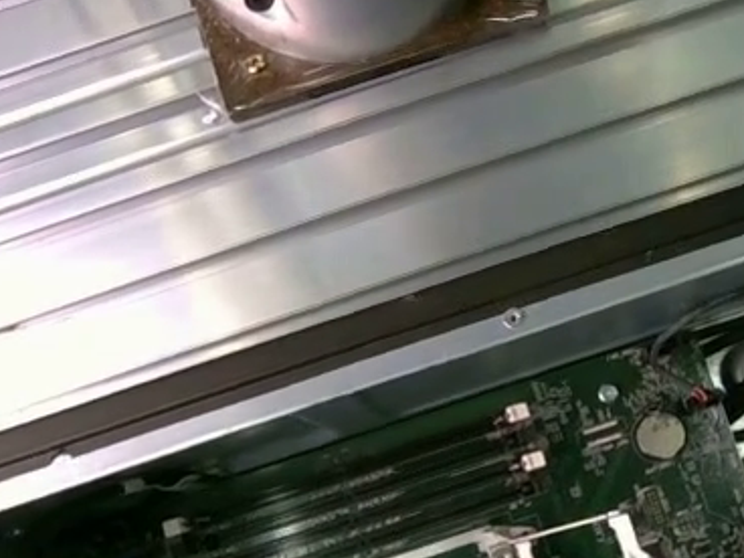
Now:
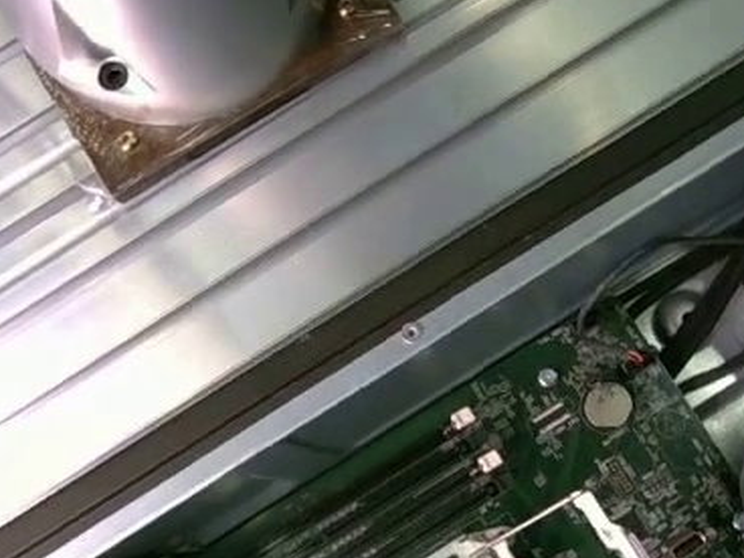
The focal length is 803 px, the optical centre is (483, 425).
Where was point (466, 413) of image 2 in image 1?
[521, 408]
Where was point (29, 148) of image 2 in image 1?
[159, 47]
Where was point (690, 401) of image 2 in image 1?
[740, 451]
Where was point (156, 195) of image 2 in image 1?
[269, 123]
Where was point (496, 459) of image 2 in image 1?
[540, 461]
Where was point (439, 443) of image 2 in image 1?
[486, 431]
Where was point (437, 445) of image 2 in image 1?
[484, 433]
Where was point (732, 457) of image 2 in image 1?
out of view
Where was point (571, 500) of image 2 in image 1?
[606, 518]
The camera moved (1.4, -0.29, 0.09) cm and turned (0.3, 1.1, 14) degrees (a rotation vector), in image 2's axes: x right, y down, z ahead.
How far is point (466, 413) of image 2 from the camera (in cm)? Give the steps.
Same point in image 1: (521, 408)
Lens distortion: small
With the camera's turn undone = (521, 408) rotated by (-0.3, -1.1, -14) degrees = (501, 405)
Parallax in x = 501 - 466 = 35 px
Pixels from centre = 501 - 483 = 18 px
Depth = (focal length × move right - pixels from centre × move ahead) / parallax = (803 × 1.4 - 18 × 0.09) / 35 = (1124.2 - 1.62) / 35 = 1122.58 / 35 = 32.1 cm
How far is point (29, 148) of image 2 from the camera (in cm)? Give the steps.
Same point in image 1: (159, 47)
Lens distortion: small
With the camera's turn undone = (159, 47) rotated by (-0.3, -1.1, -14) degrees = (60, 141)
Parallax in x = 60 - 29 = 31 px
Pixels from centre = 60 - 483 = -423 px
Depth = (focal length × move right - pixels from centre × move ahead) / parallax = (803 × 1.4 - (-423) × 0.09) / 31 = (1124.2 - (-38.07)) / 31 = 1162.27 / 31 = 37.5 cm
